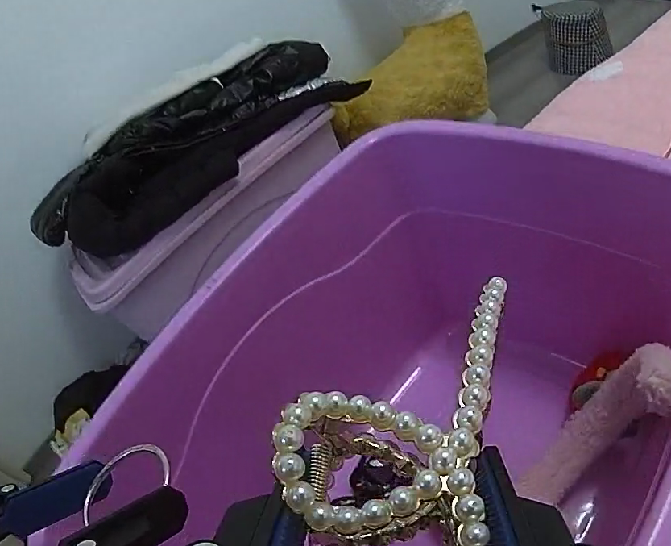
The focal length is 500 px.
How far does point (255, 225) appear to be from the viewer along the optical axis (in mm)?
1061

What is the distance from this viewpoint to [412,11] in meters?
1.40

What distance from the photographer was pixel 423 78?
1370 millimetres

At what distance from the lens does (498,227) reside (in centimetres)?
32.3

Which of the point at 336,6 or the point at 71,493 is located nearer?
the point at 71,493

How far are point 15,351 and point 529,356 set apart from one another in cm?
145.2

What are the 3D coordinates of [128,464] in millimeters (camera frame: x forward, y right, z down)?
(240, -116, 100)

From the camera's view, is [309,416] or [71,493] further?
[71,493]

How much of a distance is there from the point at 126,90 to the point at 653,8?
253.7 centimetres

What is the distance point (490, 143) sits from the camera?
0.941 feet

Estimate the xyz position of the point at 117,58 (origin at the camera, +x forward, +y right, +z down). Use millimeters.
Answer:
(1204, -618, -615)

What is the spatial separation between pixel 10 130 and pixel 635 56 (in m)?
1.43

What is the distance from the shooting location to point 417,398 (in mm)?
385

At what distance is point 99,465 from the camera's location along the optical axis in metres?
0.19

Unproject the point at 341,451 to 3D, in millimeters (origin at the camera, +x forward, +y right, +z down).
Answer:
(123, 1, 46)

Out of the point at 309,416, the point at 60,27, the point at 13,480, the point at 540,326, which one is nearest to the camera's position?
the point at 309,416

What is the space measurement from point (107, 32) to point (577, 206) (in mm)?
1347

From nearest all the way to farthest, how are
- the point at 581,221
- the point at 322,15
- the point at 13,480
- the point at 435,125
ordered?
the point at 581,221 → the point at 435,125 → the point at 13,480 → the point at 322,15

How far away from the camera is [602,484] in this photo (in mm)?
275

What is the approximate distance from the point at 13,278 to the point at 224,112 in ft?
2.56

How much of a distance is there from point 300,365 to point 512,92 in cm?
174.6

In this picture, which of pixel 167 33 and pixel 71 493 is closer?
pixel 71 493

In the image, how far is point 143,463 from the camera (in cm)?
24.7
